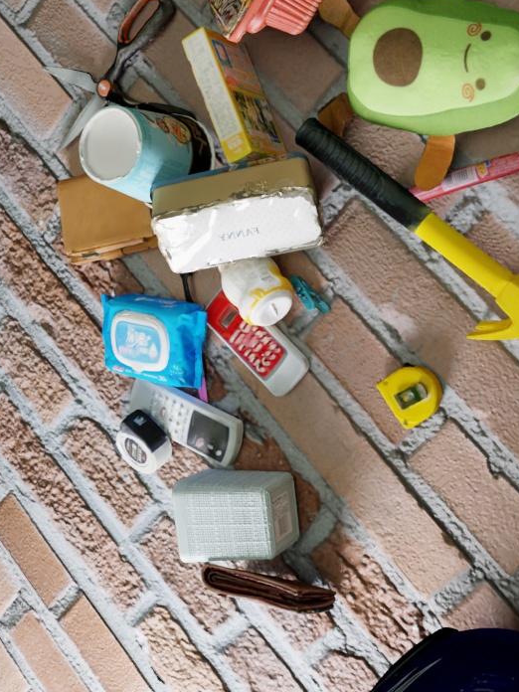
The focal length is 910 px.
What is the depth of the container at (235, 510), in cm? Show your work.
Opposite edges: (173, 517), (298, 517)
Real size ≈ 13.6 cm
Size in the image = 298 - 173 = 125 px
Distance = focal length × real size / size in the image = 910 × 13.6 / 125 = 99.0 cm
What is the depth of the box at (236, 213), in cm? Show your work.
Opposite edges: (153, 231), (316, 198)
Real size ≈ 16.9 cm
Size in the image = √((316 - 153)² + (231 - 198)²) = 166 px
Distance = focal length × real size / size in the image = 910 × 16.9 / 166 = 92.6 cm
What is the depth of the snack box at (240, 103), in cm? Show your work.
Opposite edges: (204, 27), (256, 160)
Real size ≈ 14.8 cm
Size in the image = √((256 - 204)² + (160 - 27)²) = 143 px
Distance = focal length × real size / size in the image = 910 × 14.8 / 143 = 94.2 cm
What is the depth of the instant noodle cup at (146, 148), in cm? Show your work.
Opposite edges: (78, 155), (214, 155)
Real size ≈ 14.3 cm
Size in the image = 214 - 78 = 136 px
Distance = focal length × real size / size in the image = 910 × 14.3 / 136 = 95.7 cm
